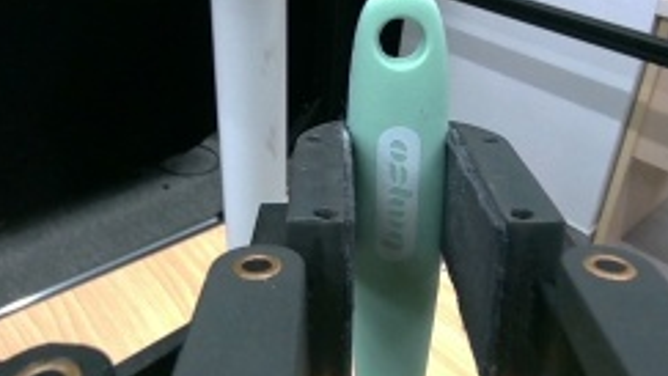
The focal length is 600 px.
Work out how far the spot at pixel (534, 83) is from the camera's viewpoint. Use meters. Leave out the unit.
=> 1.56
From this vantage point, how far off is the spot at pixel (23, 124)? Use meters. Leave out the unit.
=> 1.35
Need depth of the spot at pixel (114, 127) from the camera. Use meters. Leave out the unit.
=> 1.51
Of the spot at pixel (619, 17) and the spot at pixel (125, 319), which is a longer way from the camera?
=> spot at pixel (619, 17)
